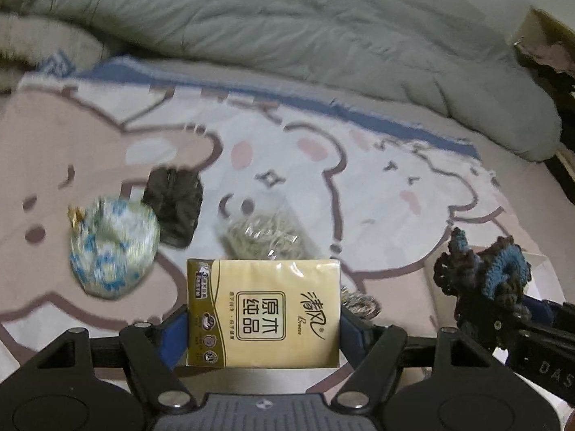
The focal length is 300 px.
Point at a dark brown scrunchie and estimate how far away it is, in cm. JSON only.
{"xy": [173, 192], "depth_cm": 27.6}
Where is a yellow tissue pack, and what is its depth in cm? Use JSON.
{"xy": [272, 315], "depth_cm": 13.1}
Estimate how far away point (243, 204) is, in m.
0.334
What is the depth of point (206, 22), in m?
0.474
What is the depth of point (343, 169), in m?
0.411
